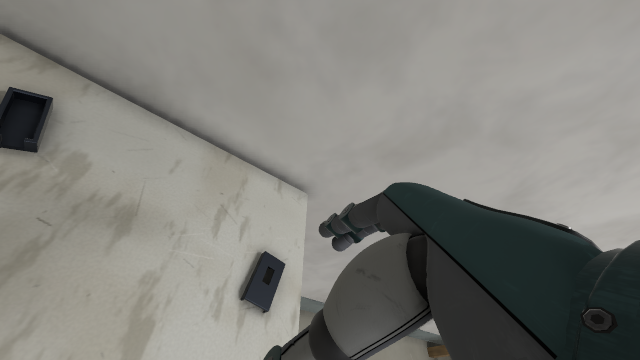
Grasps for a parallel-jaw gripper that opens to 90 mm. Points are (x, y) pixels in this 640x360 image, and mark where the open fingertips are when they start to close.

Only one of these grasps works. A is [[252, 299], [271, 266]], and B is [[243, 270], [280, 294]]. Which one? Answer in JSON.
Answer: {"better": "B", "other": "too_narrow"}

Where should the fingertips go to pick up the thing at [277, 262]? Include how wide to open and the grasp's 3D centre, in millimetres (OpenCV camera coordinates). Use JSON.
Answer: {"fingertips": [[245, 270], [280, 291]], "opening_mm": 66, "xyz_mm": [-88, 158, 382]}

